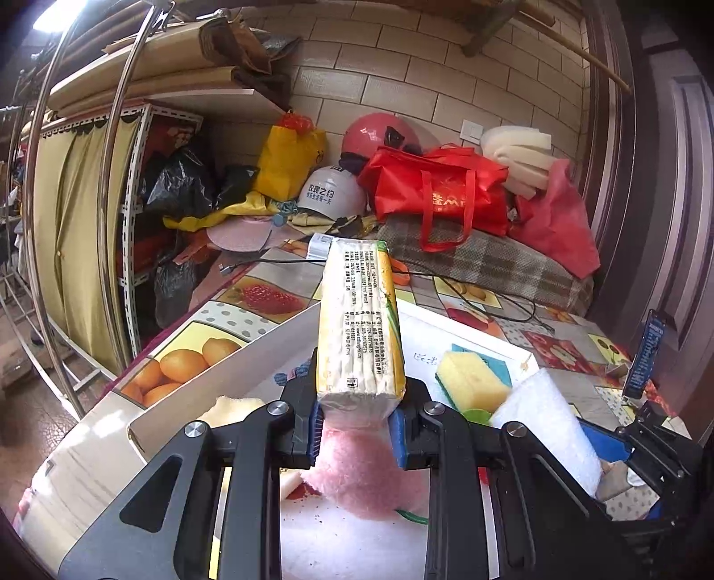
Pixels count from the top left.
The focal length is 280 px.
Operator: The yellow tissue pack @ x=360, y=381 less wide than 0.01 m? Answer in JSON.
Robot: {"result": false}
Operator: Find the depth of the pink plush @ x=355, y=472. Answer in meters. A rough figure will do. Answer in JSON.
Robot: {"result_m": 0.10}
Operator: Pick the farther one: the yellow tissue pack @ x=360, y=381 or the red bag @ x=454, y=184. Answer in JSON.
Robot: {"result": "red bag"}
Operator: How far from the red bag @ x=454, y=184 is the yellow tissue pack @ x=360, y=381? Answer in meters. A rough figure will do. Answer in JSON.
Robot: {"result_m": 0.68}
